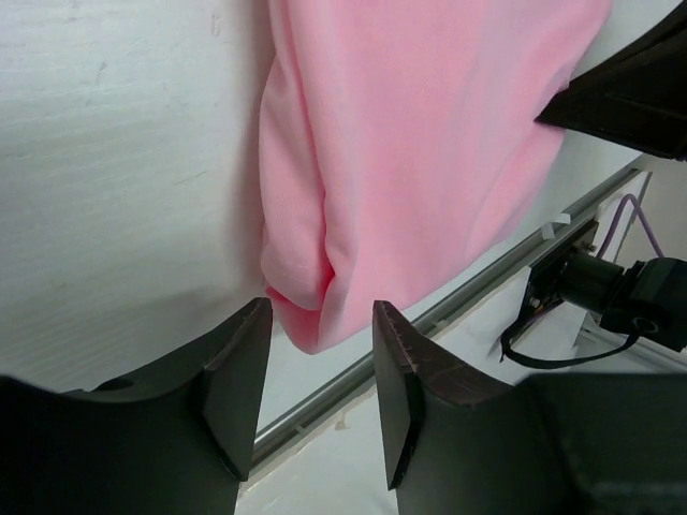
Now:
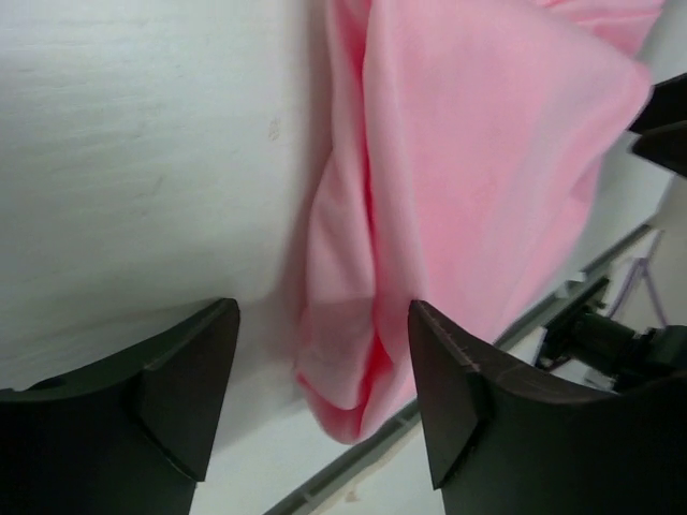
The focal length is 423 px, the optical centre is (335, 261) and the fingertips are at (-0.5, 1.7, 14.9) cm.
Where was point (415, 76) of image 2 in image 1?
out of view
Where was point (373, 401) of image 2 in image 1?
[326, 311]
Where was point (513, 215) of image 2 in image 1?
[476, 122]
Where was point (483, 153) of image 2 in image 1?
[435, 48]
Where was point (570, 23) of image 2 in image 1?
out of view
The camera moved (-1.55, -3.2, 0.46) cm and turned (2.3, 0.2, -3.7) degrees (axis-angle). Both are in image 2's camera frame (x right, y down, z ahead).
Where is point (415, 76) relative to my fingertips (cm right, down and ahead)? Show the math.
Match in image 1: out of view, so can't triangulate
Depth ≈ 13.8 cm
Right of the camera = (x - centre x) * depth / focal length = (415 - 335) * 13.8 / 423 = 2.6 cm
Down from the camera = (y - centre y) * depth / focal length = (76 - 261) * 13.8 / 423 = -6.0 cm
Offset = (right, down, depth) - fingertips = (2.6, -6.0, 13.8) - (-0.5, 1.7, 14.9) = (3.1, -7.7, -1.1) cm
If I closed now, would that point be between the fingertips? no
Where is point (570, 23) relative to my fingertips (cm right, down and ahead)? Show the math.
Match in image 1: out of view, so can't triangulate
Depth ≈ 19.3 cm
Right of the camera ≈ 10.9 cm
Down from the camera ≈ -11.1 cm
Offset = (right, down, depth) - fingertips = (10.9, -11.1, 19.3) - (-0.5, 1.7, 14.9) = (11.4, -12.8, 4.4) cm
If I closed now, would that point be between the fingertips? no
